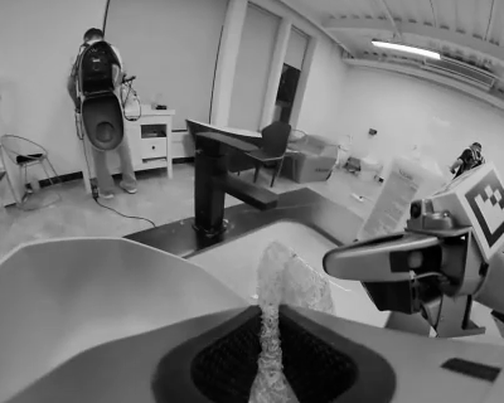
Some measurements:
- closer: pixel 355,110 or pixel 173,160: Pixel 173,160.
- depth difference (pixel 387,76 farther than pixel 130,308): 3.0 metres.
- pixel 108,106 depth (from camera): 1.3 metres.
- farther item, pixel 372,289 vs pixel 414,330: Pixel 414,330.
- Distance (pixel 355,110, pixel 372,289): 5.0 metres.
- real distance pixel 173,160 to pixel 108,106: 1.4 metres.
